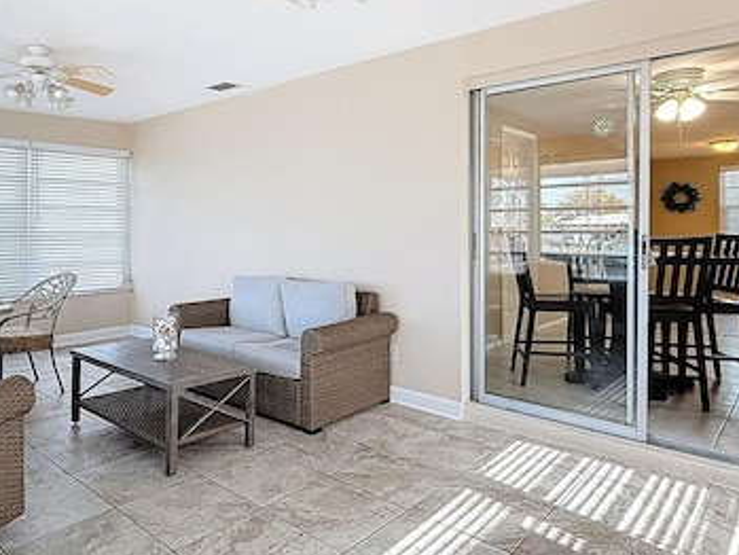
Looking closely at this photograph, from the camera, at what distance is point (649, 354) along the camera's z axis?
3.55m

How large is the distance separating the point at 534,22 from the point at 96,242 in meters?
5.19

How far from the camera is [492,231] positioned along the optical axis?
13.5 ft

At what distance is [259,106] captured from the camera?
5.11 meters

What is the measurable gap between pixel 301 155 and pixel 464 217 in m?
1.61

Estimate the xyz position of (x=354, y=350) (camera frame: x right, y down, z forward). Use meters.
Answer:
(-0.13, 0.47, 3.87)

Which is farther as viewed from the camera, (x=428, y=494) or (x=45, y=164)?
(x=45, y=164)

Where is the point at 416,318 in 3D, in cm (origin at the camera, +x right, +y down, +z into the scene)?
(30, 28, 421)

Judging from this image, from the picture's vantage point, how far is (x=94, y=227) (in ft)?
20.7

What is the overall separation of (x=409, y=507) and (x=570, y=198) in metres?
2.24

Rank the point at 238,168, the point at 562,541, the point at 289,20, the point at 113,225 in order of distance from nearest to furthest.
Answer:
the point at 562,541, the point at 289,20, the point at 238,168, the point at 113,225

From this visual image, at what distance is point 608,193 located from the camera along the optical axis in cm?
369

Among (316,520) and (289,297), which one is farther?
(289,297)

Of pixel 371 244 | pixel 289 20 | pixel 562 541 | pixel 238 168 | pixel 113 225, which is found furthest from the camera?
pixel 113 225

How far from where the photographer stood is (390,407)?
421cm

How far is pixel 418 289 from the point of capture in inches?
165

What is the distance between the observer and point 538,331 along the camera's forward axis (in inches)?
173

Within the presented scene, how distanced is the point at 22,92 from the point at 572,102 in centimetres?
386

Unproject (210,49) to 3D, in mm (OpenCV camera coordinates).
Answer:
(-1162, -1654, 3902)

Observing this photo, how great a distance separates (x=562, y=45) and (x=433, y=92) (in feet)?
2.84

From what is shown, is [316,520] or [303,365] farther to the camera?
[303,365]

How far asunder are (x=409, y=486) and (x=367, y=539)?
1.83 ft

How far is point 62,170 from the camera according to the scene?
5.93m
